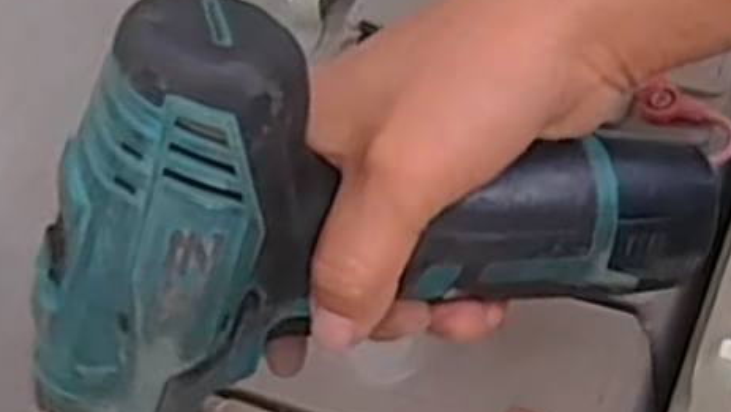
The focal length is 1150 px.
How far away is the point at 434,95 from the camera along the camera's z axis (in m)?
0.29

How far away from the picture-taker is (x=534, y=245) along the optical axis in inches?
12.83

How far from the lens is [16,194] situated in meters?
0.80

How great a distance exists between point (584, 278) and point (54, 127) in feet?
1.86

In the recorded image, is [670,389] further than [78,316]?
Yes

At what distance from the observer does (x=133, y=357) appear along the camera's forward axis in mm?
307

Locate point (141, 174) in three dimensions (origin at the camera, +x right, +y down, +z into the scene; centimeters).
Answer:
(-5.2, -0.7, 27.6)

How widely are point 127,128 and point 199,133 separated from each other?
0.054 feet

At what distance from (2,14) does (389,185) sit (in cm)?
65.8

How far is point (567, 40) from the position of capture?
30.3cm

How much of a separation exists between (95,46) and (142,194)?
61.6cm

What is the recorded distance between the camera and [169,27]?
26.9cm

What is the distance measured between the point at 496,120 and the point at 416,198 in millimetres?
29

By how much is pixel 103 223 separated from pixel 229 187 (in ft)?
0.10

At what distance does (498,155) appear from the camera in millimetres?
303

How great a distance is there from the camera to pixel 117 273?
0.955ft

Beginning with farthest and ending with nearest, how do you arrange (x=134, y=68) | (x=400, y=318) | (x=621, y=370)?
(x=621, y=370)
(x=400, y=318)
(x=134, y=68)

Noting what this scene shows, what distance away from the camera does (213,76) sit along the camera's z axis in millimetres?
267

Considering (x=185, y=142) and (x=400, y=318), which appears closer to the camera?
(x=185, y=142)

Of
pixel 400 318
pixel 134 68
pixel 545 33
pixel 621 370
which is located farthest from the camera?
pixel 621 370

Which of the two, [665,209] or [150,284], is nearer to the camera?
[150,284]

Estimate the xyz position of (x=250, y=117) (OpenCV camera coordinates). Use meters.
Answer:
(-0.027, -0.021, 0.274)

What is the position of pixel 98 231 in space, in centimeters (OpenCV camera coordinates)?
(-6.4, 0.6, 28.5)
